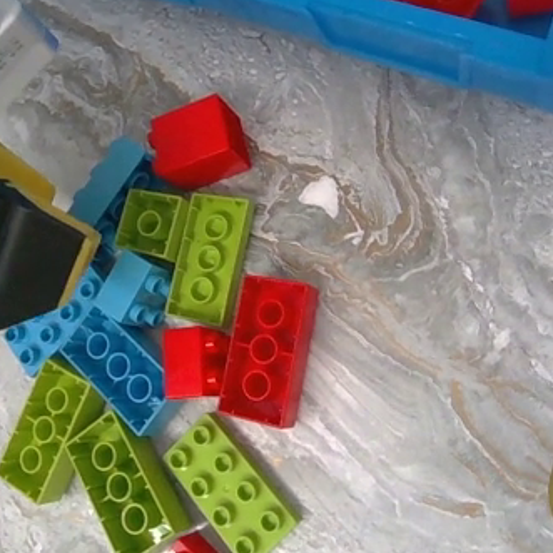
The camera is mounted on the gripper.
How wide does the green brick located at (234, 497) measure? [cm]
Best guess: 3 cm.
Tell me the distance between the camera and the green brick located at (234, 497). [cm]
Depth: 29 cm.
What is the real-world size of the green brick located at (234, 497) at its longest? [cm]
It's about 6 cm long.
